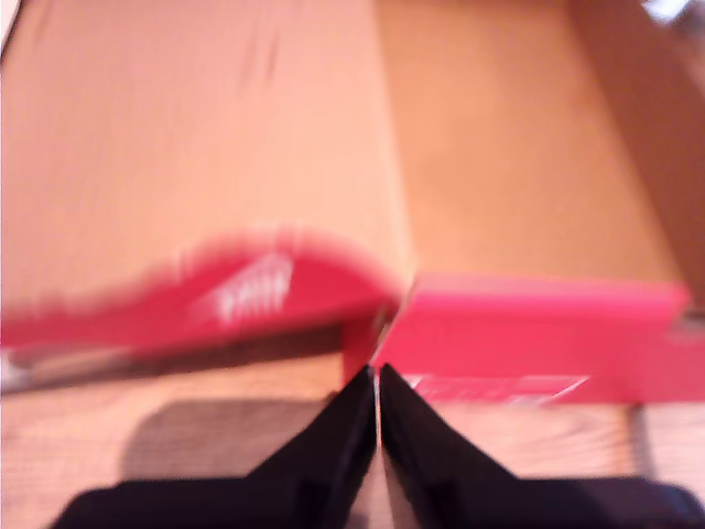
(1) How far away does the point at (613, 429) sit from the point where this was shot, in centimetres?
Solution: ~24.7 cm
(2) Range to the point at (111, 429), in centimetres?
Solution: ~20.1 cm
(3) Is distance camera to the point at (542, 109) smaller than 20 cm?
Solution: no
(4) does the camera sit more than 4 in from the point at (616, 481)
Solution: no
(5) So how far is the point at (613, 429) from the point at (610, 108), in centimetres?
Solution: ~21.0 cm
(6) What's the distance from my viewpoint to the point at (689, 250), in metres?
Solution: ~0.277 m
